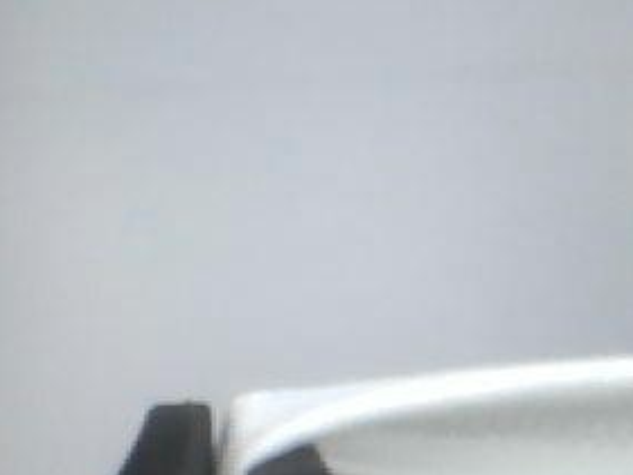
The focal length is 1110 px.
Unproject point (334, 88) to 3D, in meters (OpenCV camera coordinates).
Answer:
(0.040, -0.331, 2.468)

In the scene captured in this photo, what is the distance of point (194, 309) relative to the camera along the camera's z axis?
1896 mm

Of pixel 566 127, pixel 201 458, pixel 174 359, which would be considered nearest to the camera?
pixel 201 458

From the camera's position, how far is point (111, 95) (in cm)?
235.2

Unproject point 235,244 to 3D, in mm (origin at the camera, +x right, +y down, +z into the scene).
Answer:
(-149, 13, 2033)

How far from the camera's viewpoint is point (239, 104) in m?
2.382

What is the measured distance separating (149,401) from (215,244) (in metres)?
0.390

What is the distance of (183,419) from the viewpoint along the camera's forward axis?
11.0 cm

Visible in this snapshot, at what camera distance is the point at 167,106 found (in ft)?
7.698

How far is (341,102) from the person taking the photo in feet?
7.979

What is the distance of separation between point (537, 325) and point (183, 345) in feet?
2.009

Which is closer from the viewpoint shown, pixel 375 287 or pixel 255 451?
pixel 255 451

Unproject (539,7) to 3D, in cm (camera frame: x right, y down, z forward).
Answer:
(55.8, -58.1, 284.9)

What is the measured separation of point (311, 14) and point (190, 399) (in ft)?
4.168

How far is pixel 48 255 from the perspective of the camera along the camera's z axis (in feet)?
6.405

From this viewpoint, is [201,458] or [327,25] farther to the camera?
[327,25]

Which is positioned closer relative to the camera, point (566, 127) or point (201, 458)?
point (201, 458)

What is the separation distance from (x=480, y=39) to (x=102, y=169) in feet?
3.400

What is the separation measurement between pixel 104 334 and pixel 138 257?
19.8 cm

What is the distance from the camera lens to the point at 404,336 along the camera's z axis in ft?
6.255

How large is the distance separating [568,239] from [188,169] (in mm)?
739

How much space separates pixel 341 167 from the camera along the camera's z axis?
224.7 centimetres

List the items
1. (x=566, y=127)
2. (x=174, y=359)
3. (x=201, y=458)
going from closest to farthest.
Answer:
(x=201, y=458) → (x=174, y=359) → (x=566, y=127)
